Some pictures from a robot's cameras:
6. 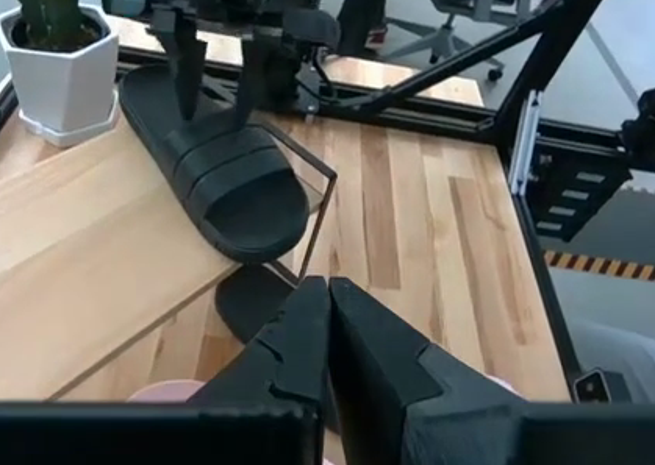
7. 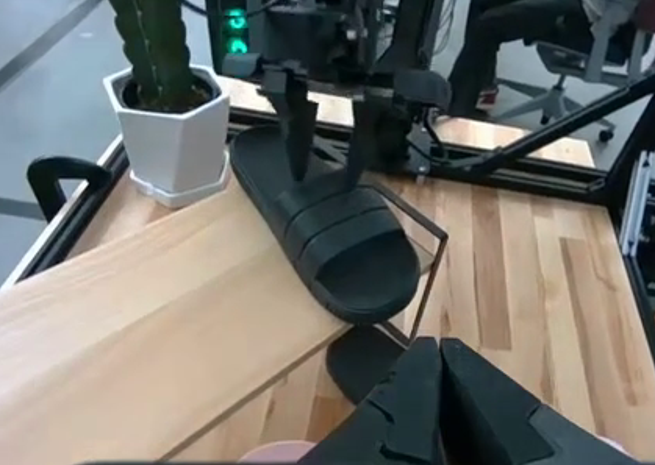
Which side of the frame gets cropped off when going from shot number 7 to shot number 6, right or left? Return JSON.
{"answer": "left"}
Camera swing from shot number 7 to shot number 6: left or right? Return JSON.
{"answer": "right"}
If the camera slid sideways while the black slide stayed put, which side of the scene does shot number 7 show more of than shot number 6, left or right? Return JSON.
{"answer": "left"}
